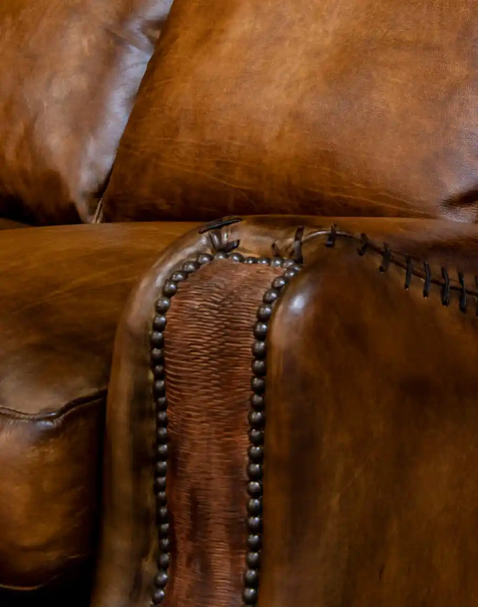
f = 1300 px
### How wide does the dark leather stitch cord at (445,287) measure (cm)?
0.5 cm

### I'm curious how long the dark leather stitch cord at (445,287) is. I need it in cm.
2.6 cm

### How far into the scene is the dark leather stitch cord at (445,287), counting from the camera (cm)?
88.6 cm

